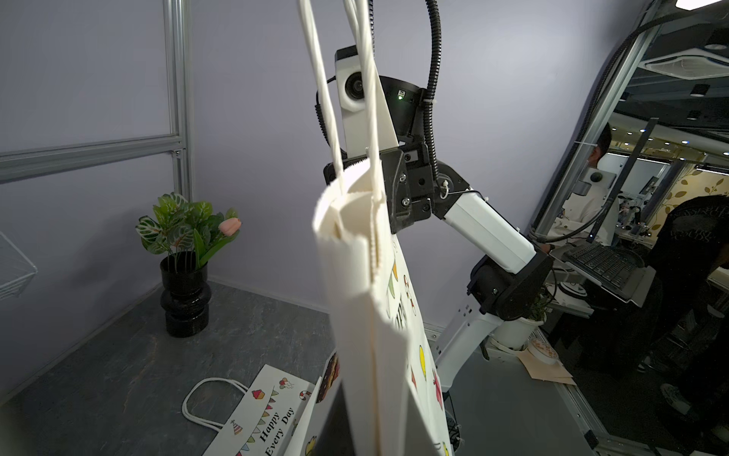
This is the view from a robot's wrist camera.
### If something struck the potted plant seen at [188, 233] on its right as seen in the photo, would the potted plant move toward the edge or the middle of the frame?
The edge

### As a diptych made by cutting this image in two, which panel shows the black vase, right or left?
Left

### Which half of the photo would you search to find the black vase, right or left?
Left

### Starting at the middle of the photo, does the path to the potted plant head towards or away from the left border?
Towards

